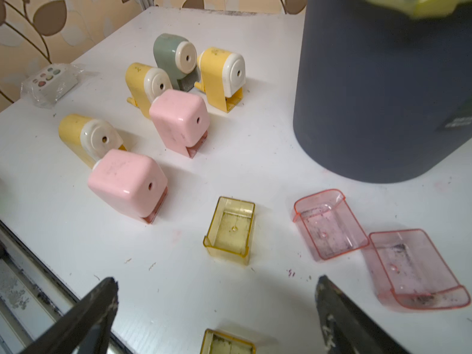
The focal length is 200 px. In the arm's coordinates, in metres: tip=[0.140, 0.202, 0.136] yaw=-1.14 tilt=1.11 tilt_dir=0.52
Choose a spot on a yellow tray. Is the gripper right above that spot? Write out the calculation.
Yellow tray: pixel (226, 346)
Spot straight below the gripper: (239, 316)
Gap right in the image ≈ -0.013 m
Gap up in the image ≈ -0.023 m
Image right, in the arm's axes = (cos(yaw), sin(yaw)) = (cos(-1.14), sin(-1.14)) = (0.418, -0.909)
Image up, in the arm's axes = (-sin(yaw), cos(yaw)) = (0.909, 0.418)
Move = gap right · image right + gap up · image up = -0.013 · (0.418, -0.909) + (-0.023) · (0.909, 0.418) = (-0.026, 0.002) m
New position = tip + move = (0.140, 0.202) + (-0.026, 0.002) = (0.114, 0.204) m
Length of the move = √((-0.026)² + 0.002²) = 0.026 m
Lined up (within 0.02 m)? 0.026 ≥ 0.02, so no
